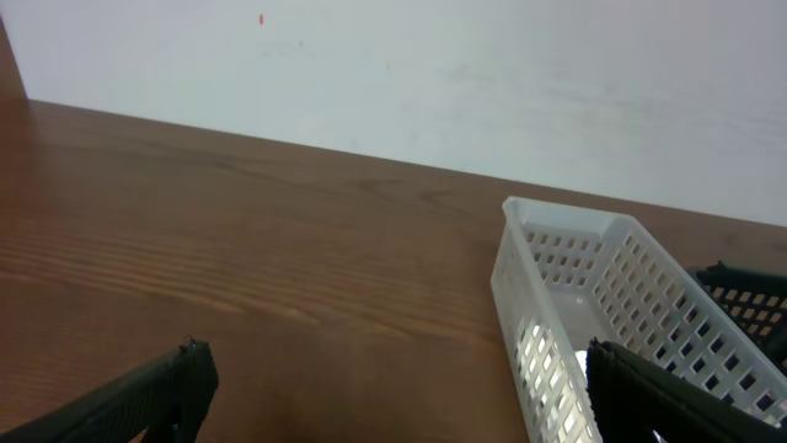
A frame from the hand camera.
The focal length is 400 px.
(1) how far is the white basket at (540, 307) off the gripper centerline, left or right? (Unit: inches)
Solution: 3.7 in to the right
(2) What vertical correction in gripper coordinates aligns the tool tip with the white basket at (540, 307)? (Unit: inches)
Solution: 3.5 in down
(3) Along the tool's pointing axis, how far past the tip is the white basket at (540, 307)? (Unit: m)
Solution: 0.135 m
